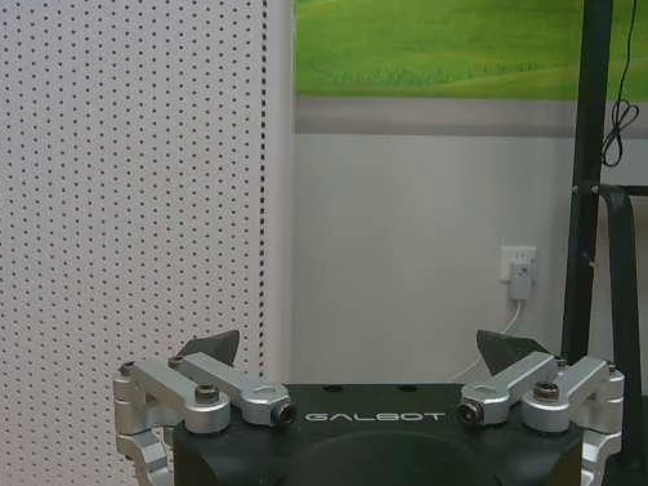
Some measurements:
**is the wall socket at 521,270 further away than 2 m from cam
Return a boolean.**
false

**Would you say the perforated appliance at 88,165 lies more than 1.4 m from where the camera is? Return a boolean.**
false

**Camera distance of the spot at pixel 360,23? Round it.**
1.11 m

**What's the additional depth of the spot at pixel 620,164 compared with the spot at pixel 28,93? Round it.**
0.52 m

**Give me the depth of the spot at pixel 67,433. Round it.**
0.70 m

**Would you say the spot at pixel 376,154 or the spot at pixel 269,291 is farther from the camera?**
the spot at pixel 376,154

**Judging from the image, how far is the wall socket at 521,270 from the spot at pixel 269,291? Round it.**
0.71 m

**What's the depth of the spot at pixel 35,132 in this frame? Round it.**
0.64 m

